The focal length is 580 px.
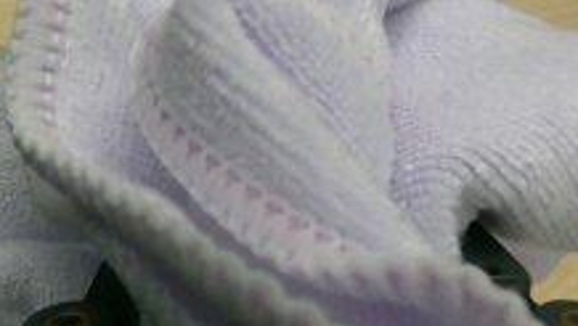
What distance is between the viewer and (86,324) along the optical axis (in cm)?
7.2

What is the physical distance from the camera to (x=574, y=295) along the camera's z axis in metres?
0.375

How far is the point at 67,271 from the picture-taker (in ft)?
0.289

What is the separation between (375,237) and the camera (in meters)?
0.070

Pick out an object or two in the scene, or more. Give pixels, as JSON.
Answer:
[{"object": "stitched hem", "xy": [300, 258]}]

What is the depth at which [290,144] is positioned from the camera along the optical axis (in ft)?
0.234

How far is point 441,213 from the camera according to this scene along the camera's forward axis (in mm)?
89

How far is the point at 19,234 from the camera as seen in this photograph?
0.295 feet

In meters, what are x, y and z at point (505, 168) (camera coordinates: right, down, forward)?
(0.032, 0.001, 0.089)

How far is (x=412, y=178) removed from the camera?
0.090m

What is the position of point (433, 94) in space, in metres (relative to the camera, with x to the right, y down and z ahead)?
(0.023, -0.011, 0.098)

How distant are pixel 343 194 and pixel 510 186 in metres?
0.032
